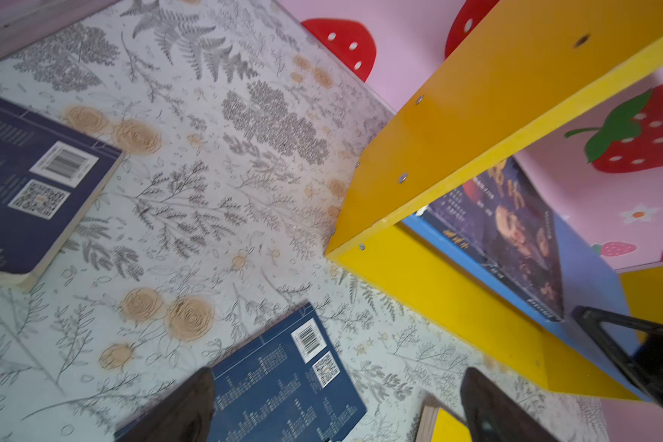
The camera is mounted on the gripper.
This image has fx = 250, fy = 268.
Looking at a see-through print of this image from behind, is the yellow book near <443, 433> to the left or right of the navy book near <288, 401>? Left
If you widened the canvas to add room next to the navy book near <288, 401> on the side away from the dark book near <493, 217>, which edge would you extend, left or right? Left
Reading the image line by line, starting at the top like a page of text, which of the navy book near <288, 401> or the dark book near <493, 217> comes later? The navy book
